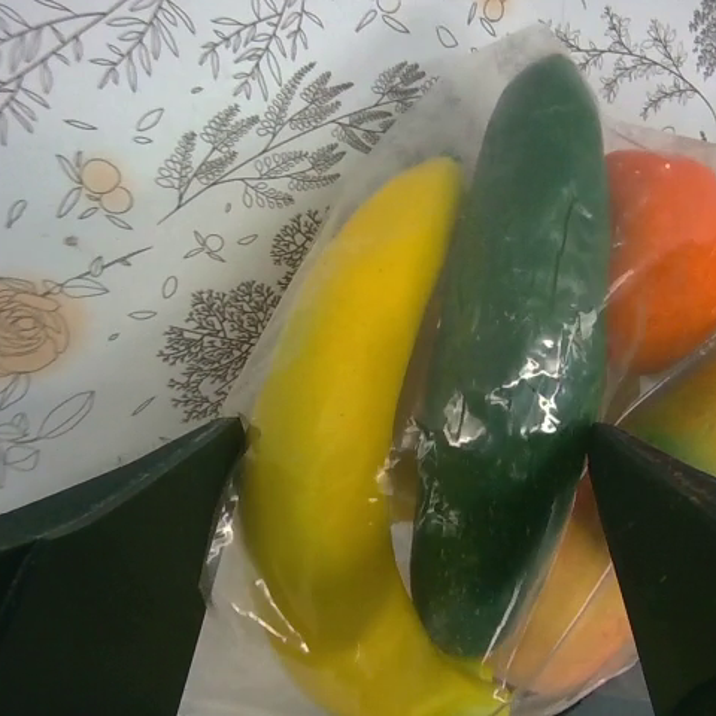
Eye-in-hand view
Which object is closer to the gripper's fingertips in 3D space, the dark green cucumber or the yellow banana? -> yellow banana
Which lies at a smaller distance from the gripper's fingertips, the zip-top bag near (504, 407) or the orange fruit near (670, 254)? -> zip-top bag
